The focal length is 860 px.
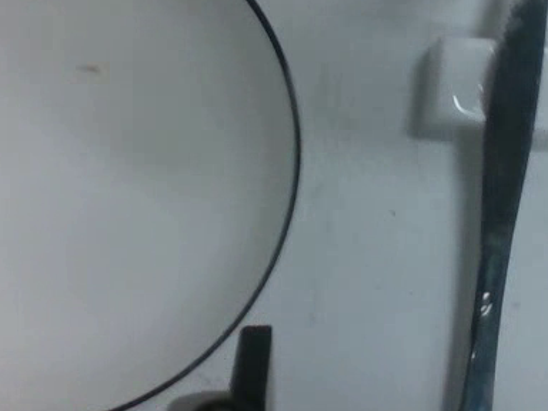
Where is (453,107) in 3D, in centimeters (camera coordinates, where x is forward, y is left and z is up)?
(29.8, -6.2, 3.4)

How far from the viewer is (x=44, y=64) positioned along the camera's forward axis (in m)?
0.309

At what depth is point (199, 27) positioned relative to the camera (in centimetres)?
31.0

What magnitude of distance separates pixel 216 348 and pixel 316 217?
6.1 centimetres

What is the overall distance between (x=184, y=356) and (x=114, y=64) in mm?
106

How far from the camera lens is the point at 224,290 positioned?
0.992ft

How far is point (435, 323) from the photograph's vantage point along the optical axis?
0.307 m

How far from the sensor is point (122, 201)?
0.307 metres

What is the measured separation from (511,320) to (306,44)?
4.91 inches

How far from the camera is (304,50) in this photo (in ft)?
1.034

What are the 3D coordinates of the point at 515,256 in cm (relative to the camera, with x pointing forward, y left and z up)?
(30.9, -8.7, -1.8)

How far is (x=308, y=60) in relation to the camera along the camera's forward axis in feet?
1.033

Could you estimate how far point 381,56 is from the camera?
31.5cm

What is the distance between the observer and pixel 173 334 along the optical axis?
30.3cm

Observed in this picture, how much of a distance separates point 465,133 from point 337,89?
5.0 cm

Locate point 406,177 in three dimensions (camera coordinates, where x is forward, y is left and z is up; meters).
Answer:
(0.312, -0.048, 0.010)

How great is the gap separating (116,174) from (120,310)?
0.048m
